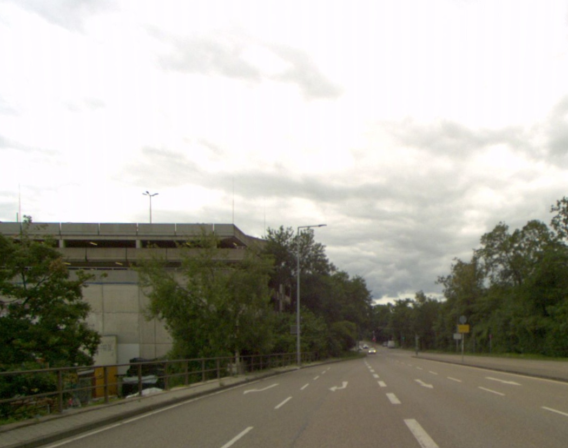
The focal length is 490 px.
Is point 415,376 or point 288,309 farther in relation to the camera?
point 288,309

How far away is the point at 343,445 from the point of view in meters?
7.75

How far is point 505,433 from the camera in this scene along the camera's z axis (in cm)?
762

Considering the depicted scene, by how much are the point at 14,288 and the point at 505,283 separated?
2196 inches

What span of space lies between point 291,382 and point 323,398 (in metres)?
7.84

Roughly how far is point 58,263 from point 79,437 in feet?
16.3

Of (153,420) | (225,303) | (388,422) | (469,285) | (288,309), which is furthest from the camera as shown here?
(469,285)

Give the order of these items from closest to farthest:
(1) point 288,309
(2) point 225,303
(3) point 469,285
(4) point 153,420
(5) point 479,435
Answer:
(5) point 479,435
(4) point 153,420
(2) point 225,303
(1) point 288,309
(3) point 469,285

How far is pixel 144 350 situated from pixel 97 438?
38.8m

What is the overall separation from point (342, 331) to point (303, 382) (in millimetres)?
46657

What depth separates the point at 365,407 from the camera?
40.5 feet

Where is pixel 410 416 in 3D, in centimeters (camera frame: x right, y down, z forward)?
(282, 420, 1012)

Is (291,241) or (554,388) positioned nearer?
(554,388)

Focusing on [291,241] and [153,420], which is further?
[291,241]

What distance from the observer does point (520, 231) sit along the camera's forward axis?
4813 cm

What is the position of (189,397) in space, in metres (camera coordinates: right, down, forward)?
(-3.06, 5.67, 16.24)

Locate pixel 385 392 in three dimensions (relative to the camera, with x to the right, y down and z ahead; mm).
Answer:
(3592, 5825, 16438)

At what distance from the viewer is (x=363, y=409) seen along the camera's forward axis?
39.7 feet

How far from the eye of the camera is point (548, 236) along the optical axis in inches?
1614

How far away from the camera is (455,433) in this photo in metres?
7.90

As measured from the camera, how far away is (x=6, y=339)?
12776 millimetres

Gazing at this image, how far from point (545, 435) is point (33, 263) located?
12526 millimetres

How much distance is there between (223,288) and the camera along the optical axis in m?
27.7
